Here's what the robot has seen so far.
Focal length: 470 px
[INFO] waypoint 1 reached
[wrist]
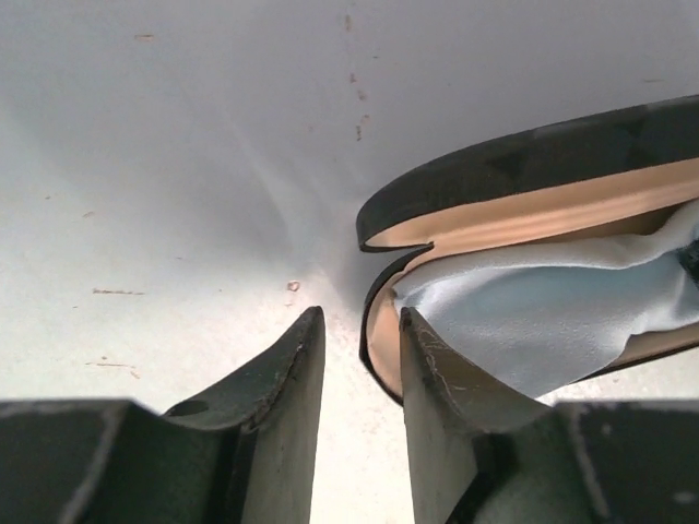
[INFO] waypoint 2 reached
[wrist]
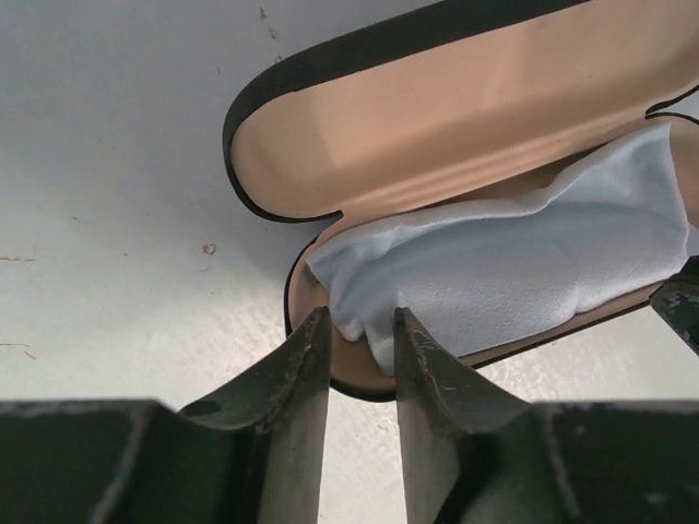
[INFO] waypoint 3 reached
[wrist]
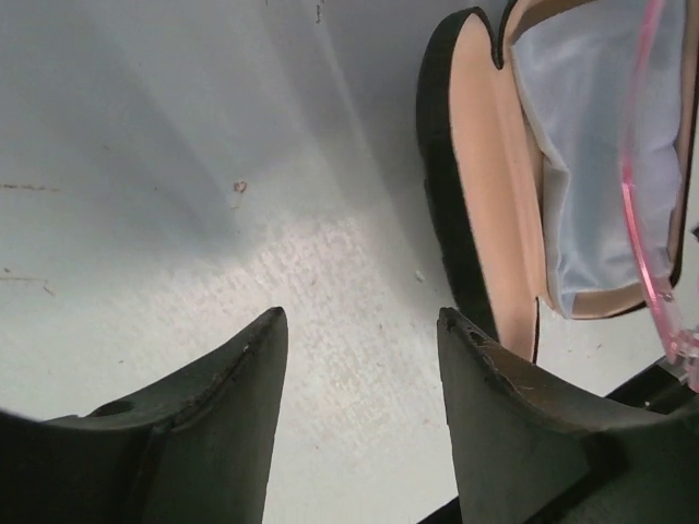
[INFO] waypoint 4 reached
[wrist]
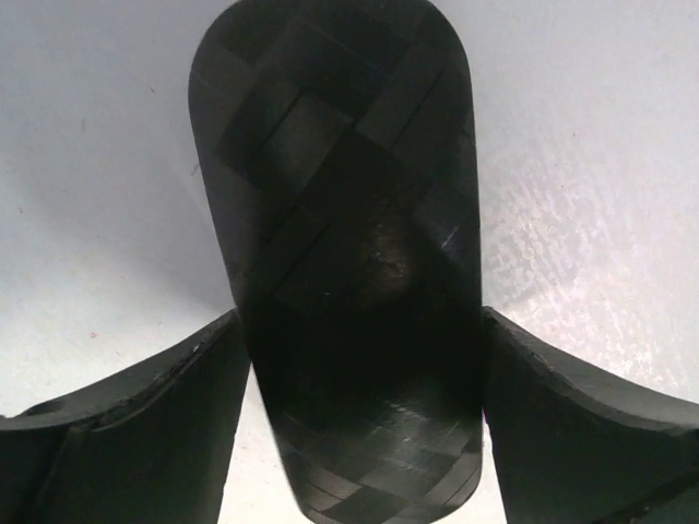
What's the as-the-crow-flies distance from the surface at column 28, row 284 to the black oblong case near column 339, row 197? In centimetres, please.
Looks like 11.1 centimetres.

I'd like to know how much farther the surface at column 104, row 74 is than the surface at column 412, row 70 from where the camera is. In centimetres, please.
Approximately 2.8 centimetres.

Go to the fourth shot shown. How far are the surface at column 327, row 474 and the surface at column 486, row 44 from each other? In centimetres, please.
They're about 12.3 centimetres apart.

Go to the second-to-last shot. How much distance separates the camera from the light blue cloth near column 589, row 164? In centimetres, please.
Somewhere near 17.8 centimetres.

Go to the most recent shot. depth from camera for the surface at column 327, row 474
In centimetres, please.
13.1 centimetres or so.

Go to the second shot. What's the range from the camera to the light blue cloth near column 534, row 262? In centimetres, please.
Roughly 15.2 centimetres.

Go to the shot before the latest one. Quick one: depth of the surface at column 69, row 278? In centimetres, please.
Approximately 14.5 centimetres.

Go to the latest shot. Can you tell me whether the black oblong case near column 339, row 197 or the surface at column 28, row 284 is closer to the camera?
The black oblong case near column 339, row 197 is in front.

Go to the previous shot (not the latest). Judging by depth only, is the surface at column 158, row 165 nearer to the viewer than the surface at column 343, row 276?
yes

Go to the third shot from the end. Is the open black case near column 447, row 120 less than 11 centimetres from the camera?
no

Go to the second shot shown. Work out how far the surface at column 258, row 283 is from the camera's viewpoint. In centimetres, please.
Its depth is about 16.0 centimetres.

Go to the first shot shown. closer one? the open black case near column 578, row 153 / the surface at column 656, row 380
The open black case near column 578, row 153, I think.

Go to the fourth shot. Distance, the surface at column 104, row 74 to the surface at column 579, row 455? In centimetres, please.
It's about 13.7 centimetres.

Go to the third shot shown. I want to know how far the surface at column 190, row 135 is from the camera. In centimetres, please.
The surface at column 190, row 135 sits about 13.9 centimetres away.

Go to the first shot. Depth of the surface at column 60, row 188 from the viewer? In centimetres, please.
14.3 centimetres, roughly.

